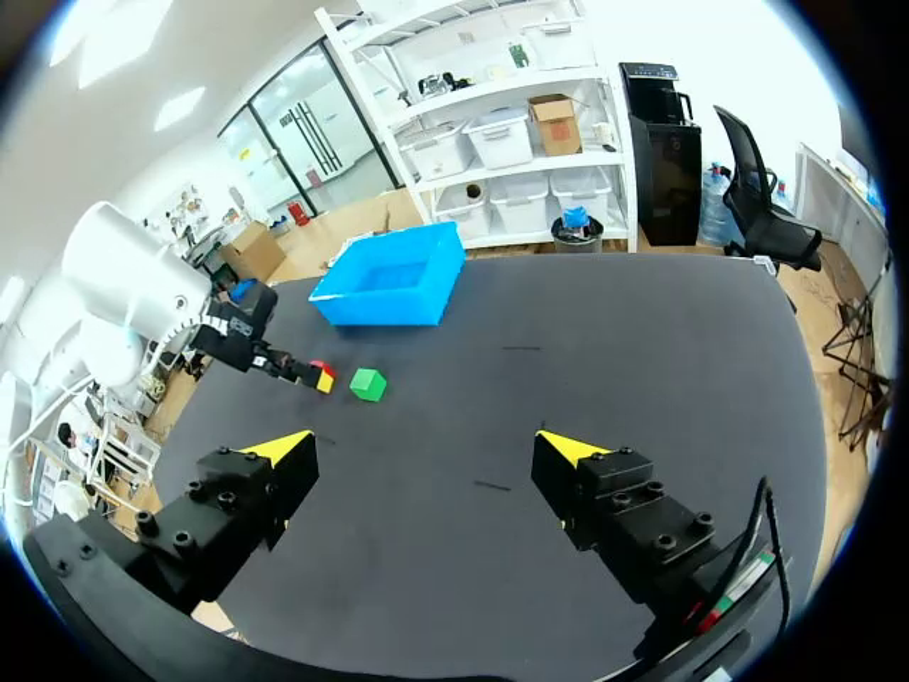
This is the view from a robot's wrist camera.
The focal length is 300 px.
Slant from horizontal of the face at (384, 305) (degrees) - 87°
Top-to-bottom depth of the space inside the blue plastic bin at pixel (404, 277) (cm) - 7 cm
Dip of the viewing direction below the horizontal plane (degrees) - 46°
